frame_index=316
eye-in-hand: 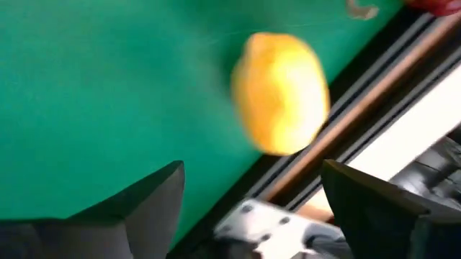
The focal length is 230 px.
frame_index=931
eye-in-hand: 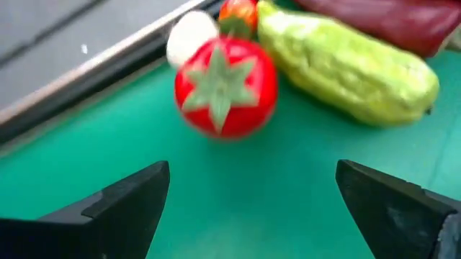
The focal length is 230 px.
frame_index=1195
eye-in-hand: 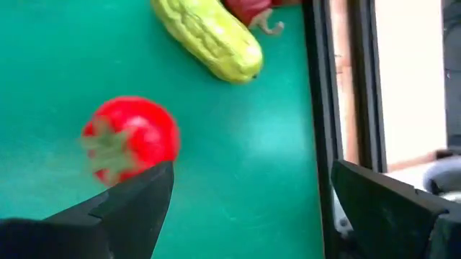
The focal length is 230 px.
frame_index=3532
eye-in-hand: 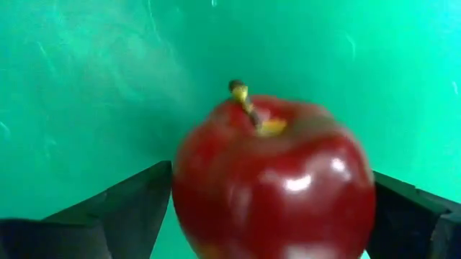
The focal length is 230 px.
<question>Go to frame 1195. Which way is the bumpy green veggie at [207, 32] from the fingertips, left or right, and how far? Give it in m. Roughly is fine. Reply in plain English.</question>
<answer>The lateral offset of the bumpy green veggie at [207, 32] from the gripper fingertips is 0.03 metres to the left.</answer>
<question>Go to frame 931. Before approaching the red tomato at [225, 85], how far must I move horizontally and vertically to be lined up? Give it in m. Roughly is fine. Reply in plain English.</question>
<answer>The sideways and vertical offset from the gripper's axis to the red tomato at [225, 85] is 0.02 metres to the left and 0.03 metres up.</answer>
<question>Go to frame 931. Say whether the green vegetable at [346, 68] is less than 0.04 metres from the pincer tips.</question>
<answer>No.</answer>
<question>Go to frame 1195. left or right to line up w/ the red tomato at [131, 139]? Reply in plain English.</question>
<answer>Relative to the end effector, the red tomato at [131, 139] falls on the left.</answer>
